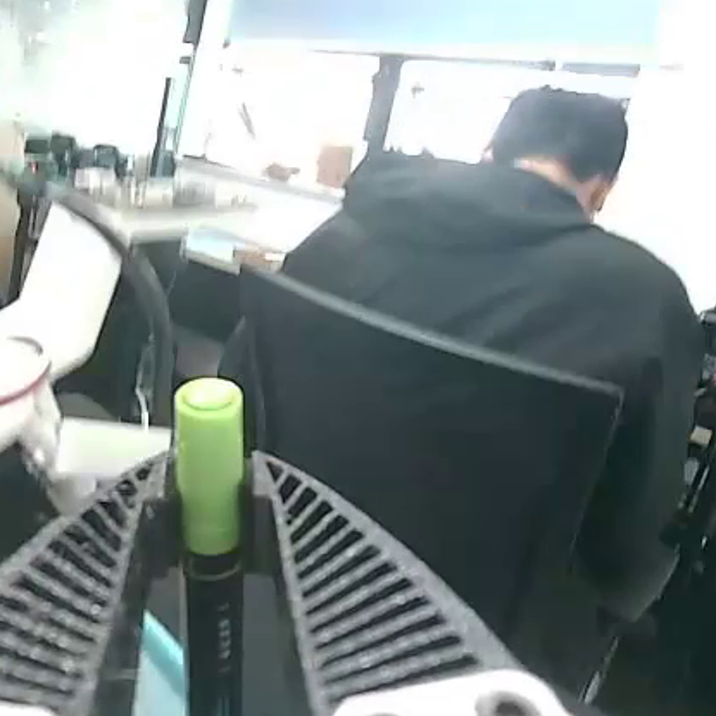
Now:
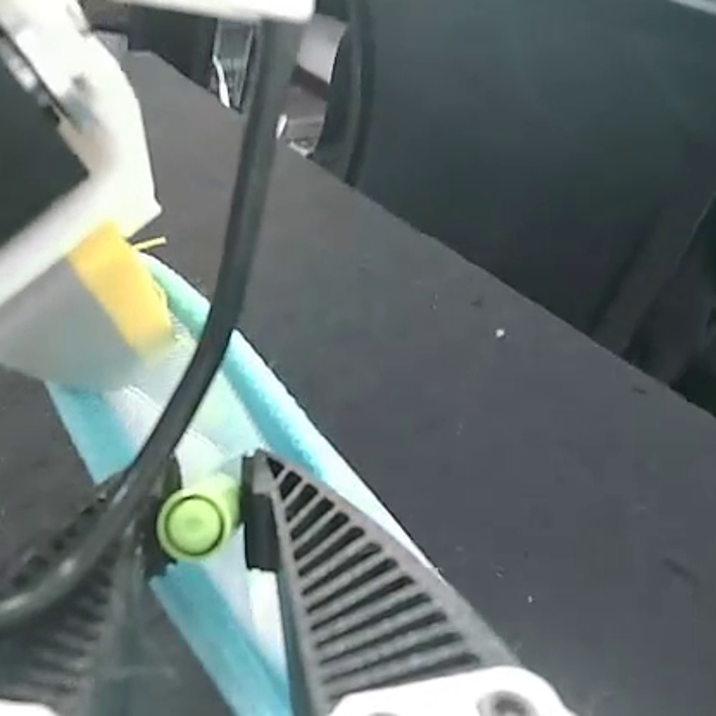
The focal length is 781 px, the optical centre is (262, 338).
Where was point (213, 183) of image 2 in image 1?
hidden
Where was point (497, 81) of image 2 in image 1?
[387, 430]
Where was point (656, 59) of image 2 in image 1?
[509, 410]
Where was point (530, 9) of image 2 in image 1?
[405, 374]
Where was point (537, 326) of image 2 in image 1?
hidden
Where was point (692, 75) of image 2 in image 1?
[540, 422]
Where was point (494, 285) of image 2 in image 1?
hidden
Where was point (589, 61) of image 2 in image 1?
[457, 413]
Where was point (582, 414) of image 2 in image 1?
hidden
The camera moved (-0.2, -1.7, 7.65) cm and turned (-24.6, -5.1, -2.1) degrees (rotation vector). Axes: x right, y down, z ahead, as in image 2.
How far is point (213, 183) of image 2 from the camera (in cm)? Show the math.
Match in image 1: hidden, so can't triangulate
Depth ≈ 53.9 cm
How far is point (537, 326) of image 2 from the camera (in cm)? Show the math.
Match in image 1: hidden, so can't triangulate
Depth ≈ 48.3 cm
